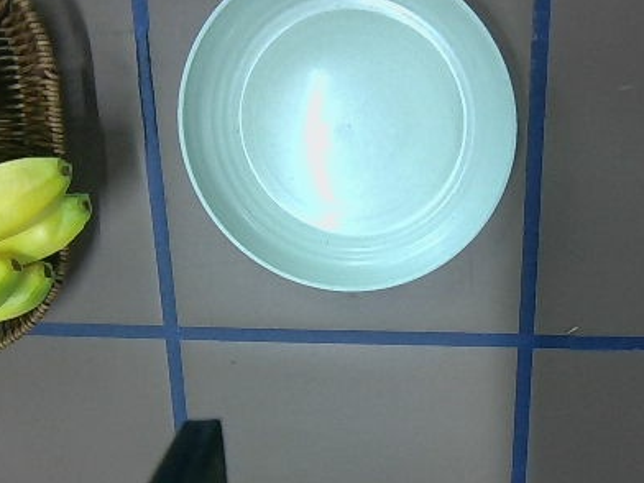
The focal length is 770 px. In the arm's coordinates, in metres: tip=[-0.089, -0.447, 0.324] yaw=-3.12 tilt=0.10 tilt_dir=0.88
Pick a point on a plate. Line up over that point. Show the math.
Plate: pixel (347, 124)
Going straight down, the gripper lands at: (465, 162)
Offset right in the picture ≈ -0.072 m
Offset up in the picture ≈ 0.023 m
Picture right, in the arm's axes = (cos(yaw), sin(yaw)) = (cos(-3.12), sin(-3.12)) = (-1.000, -0.022)
Picture up, in the arm's axes = (-sin(yaw), cos(yaw)) = (0.022, -1.000)
Move = offset right × picture right + offset up × picture up = -0.072 × (-1.000, -0.022) + 0.023 × (0.022, -1.000) = (0.073, -0.021) m
Target = tip + move = (-0.089, -0.447) + (0.073, -0.021) = (-0.016, -0.468) m
Length of the move = √(0.073² + (-0.021)²) = 0.076 m
Lined up already (within 0.02 m)? 0.076 ≥ 0.02, so no
